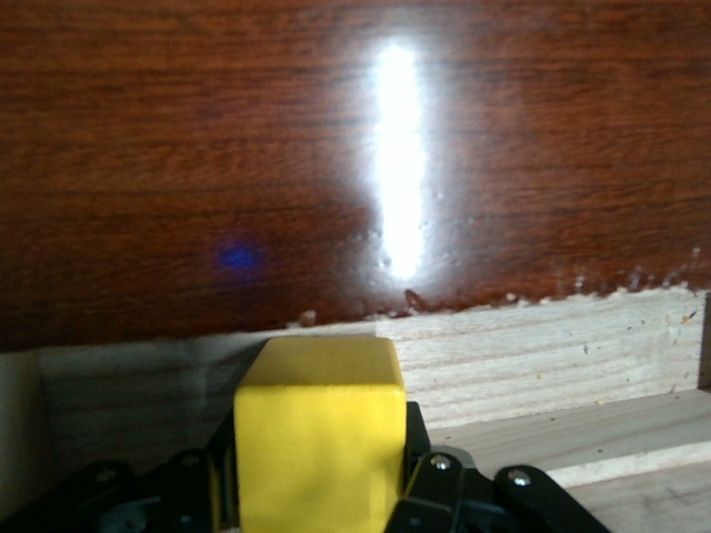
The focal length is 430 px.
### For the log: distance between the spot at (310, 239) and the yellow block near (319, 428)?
~6.2 centimeters

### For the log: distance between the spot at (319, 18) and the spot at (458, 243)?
~5.1 centimeters

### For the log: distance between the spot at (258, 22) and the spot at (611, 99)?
~7.5 centimeters

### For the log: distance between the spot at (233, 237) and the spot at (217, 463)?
~7.7 centimeters

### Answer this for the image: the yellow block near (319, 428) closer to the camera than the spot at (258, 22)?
no

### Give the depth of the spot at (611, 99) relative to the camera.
~9.2 centimeters

